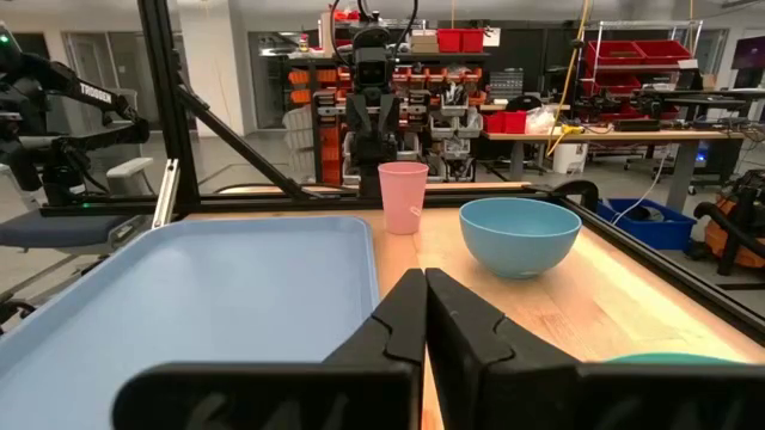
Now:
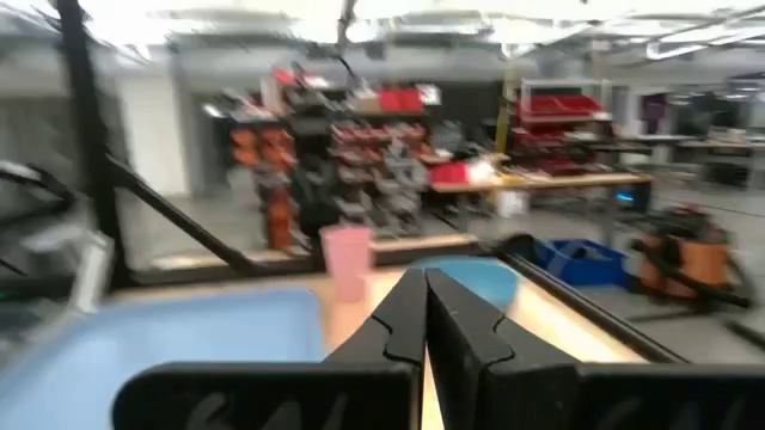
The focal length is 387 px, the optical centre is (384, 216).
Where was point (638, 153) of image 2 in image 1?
[727, 108]
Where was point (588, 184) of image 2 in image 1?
[662, 139]
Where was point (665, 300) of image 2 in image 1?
[729, 270]
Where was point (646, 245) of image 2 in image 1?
[720, 210]
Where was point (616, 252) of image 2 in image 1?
[683, 216]
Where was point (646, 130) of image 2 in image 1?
[742, 82]
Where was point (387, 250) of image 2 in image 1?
[439, 190]
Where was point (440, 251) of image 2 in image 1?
[493, 194]
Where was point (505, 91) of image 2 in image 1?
[578, 33]
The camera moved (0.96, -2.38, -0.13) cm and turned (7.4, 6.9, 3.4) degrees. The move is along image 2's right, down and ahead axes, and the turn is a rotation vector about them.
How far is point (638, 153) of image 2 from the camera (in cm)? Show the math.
Same point in image 1: (727, 108)
Lens distortion: small
With the camera's turn undone = (727, 108) rotated by (-7.4, -6.9, -3.4) degrees = (639, 151)
Disparity in y = 151 - 153 = -2 px, too small to triangulate
Estimated depth ≈ 400.6 cm
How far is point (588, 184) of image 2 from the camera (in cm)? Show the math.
Same point in image 1: (662, 139)
Lens distortion: small
With the camera's turn undone = (662, 139) rotated by (-7.4, -6.9, -3.4) degrees = (589, 180)
Disparity in y = 180 - 184 = -4 px, too small to triangulate
Estimated depth ≈ 252.0 cm
